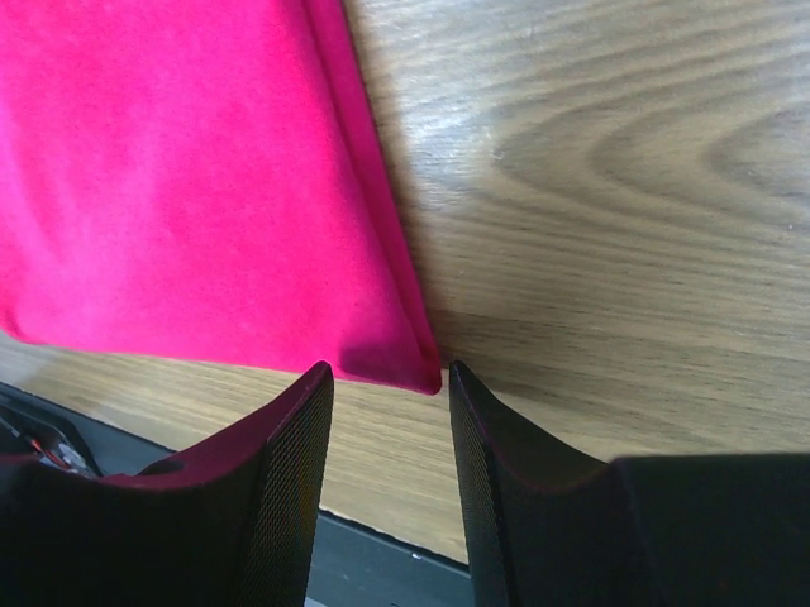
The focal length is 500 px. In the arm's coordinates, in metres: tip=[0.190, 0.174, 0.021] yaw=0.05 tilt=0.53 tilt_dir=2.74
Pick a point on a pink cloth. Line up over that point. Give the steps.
Pink cloth: pixel (198, 211)
Spot straight below the gripper: (390, 368)
Error right in the picture ≈ -0.063 m
Error up in the picture ≈ 0.039 m
Picture right, in the arm's axes = (cos(yaw), sin(yaw)) = (cos(0.05), sin(0.05)) = (0.999, 0.050)
Picture up, in the arm's axes = (-sin(yaw), cos(yaw)) = (-0.050, 0.999)
Move = error right × picture right + error up × picture up = -0.063 × (0.999, 0.050) + 0.039 × (-0.050, 0.999) = (-0.065, 0.036) m
Goal = tip + move = (0.190, 0.174) + (-0.065, 0.036) = (0.125, 0.210) m
Distance to move = √((-0.065)² + 0.036²) = 0.074 m
Lined up to begin with (within 0.02 m)? 0.074 ≥ 0.02, so no
